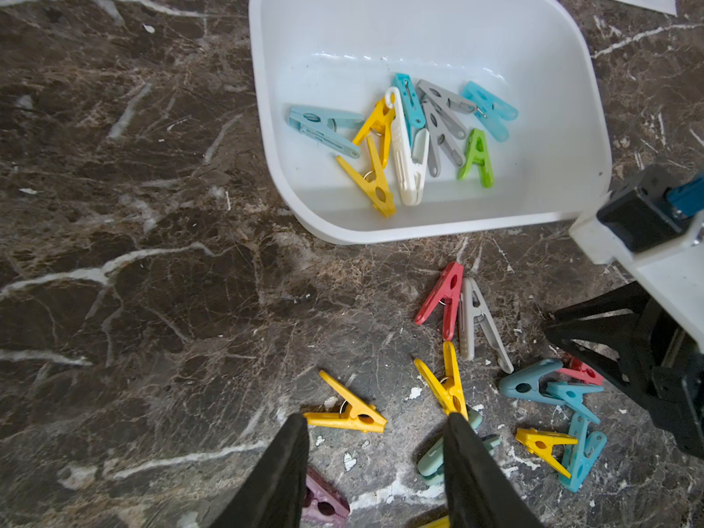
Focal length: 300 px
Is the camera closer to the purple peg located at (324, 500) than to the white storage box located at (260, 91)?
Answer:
No.
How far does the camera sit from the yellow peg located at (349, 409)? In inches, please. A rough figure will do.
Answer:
8in.
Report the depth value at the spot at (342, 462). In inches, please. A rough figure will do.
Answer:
8in.
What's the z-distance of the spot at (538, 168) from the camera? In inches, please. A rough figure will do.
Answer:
10in.
